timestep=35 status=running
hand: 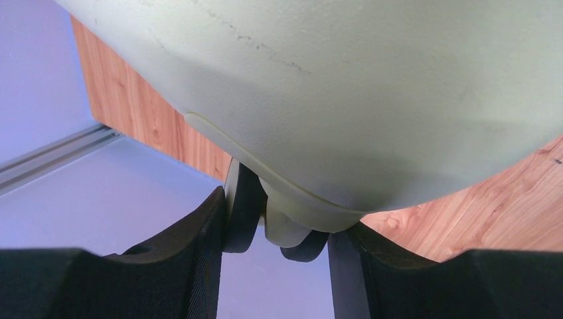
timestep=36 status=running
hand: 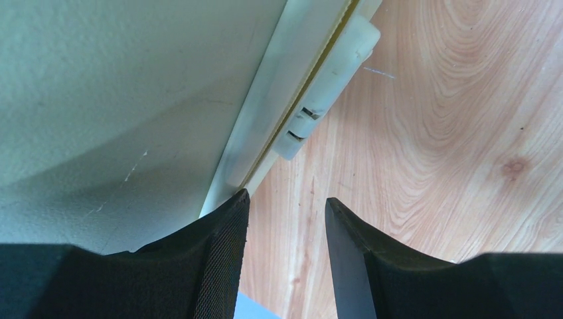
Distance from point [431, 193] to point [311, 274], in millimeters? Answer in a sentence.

It's about 188 mm.

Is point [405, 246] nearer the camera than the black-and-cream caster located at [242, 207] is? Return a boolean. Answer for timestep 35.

False

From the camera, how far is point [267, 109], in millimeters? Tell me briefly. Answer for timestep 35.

Estimated at 68 mm.

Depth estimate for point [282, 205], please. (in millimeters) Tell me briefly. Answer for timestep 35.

Looks like 103 mm.

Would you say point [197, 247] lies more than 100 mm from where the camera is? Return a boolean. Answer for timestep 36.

False

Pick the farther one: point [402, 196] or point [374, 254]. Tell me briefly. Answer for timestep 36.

Looks like point [402, 196].

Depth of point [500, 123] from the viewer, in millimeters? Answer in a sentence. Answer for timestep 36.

It's roughly 172 mm from the lens.

